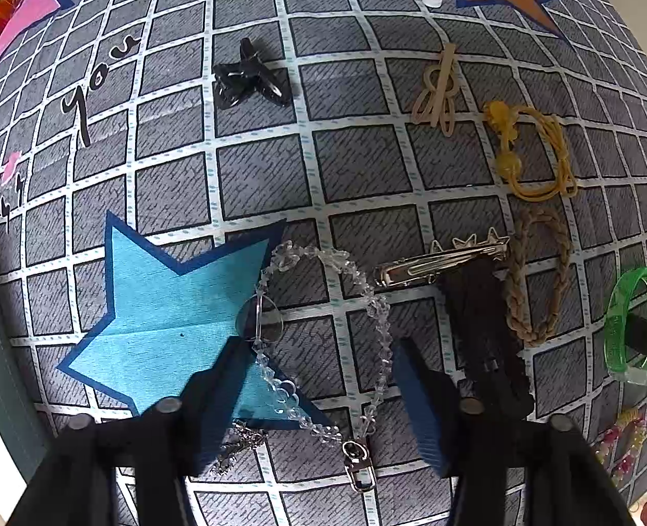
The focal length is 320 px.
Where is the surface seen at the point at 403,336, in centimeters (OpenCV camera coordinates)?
(3.2, 2.9, 12.2)

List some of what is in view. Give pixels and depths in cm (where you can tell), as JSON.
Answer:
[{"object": "clear crystal bead necklace", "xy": [371, 301]}, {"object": "blue star", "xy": [173, 301], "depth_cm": 12.2}, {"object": "black bow clip", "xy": [250, 76], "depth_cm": 12.6}, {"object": "braided brown bracelet", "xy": [537, 281]}]

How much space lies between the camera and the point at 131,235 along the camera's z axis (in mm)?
124

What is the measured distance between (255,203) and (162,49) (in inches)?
4.55

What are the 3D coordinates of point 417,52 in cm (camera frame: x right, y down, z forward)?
(4.9, -11.0, 13.5)

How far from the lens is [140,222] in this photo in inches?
4.91

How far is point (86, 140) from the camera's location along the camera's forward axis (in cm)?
12.9

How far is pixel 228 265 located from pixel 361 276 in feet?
0.174

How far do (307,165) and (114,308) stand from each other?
0.107 m

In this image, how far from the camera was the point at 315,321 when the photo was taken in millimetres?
123

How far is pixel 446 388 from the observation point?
82 mm

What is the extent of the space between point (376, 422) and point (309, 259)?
0.072 m

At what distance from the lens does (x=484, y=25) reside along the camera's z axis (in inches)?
5.50

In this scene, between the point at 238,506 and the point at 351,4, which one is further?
the point at 351,4

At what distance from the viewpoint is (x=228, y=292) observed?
4.84 inches

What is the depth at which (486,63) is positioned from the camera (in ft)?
0.444
